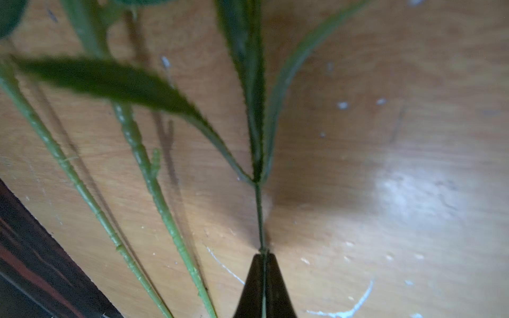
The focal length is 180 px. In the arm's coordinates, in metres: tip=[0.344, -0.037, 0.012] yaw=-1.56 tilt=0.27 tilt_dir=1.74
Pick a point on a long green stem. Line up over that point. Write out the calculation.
Long green stem: at (89, 21)
Spot straight below the gripper: (263, 250)
Gap right in the image ≈ -0.065 m
Gap up in the image ≈ 0.101 m
Image right, in the arm's axes = (cos(yaw), sin(yaw)) = (cos(-1.56), sin(-1.56)) = (0.011, -1.000)
Image up, in the arm's axes = (-sin(yaw), cos(yaw)) = (1.000, 0.011)
Move = gap right × image right + gap up × image up = -0.065 × (0.011, -1.000) + 0.101 × (1.000, 0.011) = (0.100, 0.066) m
New position = tip + move = (0.344, -0.037) + (0.100, 0.066) = (0.444, 0.029) m
Distance to move = √(0.100² + 0.066²) = 0.120 m
Lined up already (within 0.02 m)? 0.120 ≥ 0.02, so no
